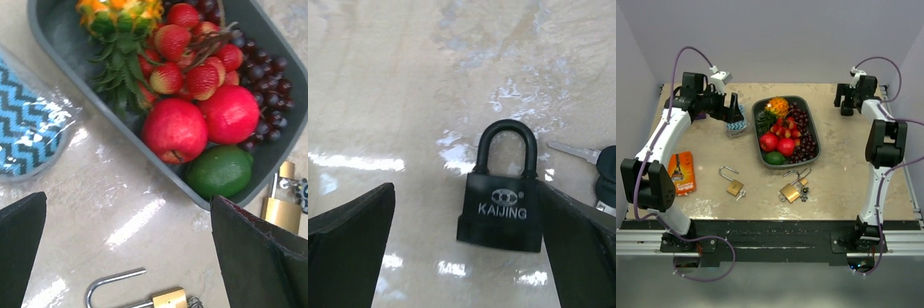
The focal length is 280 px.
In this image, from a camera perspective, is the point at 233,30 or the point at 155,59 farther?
the point at 233,30

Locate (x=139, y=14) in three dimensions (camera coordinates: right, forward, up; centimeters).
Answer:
(-1.6, 28.9, 14.4)

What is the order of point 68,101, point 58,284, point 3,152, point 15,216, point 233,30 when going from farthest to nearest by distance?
point 233,30, point 58,284, point 68,101, point 3,152, point 15,216

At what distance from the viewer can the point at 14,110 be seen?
10.57 inches

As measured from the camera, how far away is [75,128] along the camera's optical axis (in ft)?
1.13

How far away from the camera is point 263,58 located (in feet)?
1.29

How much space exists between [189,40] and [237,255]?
273mm

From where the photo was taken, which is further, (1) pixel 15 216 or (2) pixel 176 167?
(2) pixel 176 167

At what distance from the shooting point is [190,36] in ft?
1.08

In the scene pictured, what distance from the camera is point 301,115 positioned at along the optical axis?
399 mm

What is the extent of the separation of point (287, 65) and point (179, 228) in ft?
0.90

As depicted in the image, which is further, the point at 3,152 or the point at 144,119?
the point at 144,119

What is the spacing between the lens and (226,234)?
121 millimetres

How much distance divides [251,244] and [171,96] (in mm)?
268

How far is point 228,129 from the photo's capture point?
34.2cm

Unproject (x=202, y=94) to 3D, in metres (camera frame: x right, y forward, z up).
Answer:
(0.052, 0.309, 0.065)

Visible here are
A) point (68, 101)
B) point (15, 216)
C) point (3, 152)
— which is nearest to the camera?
point (15, 216)

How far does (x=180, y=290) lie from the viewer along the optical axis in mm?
367

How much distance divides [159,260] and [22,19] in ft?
1.14

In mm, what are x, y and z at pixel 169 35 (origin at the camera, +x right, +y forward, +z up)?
(17, 312, 131)

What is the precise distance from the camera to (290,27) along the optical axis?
0.48 meters

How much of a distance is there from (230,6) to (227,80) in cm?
10.8

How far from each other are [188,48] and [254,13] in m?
0.13
